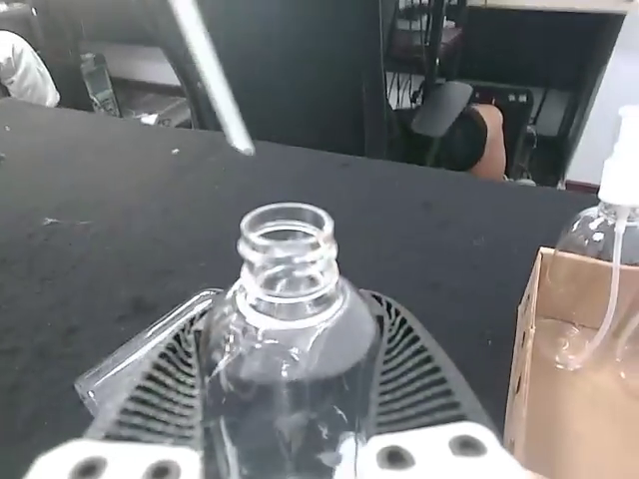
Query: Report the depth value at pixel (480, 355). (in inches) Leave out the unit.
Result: 10.5
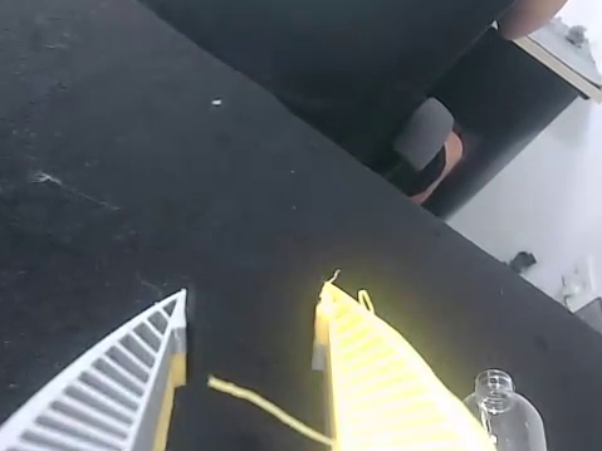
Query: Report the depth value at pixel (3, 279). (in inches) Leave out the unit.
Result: 8.8
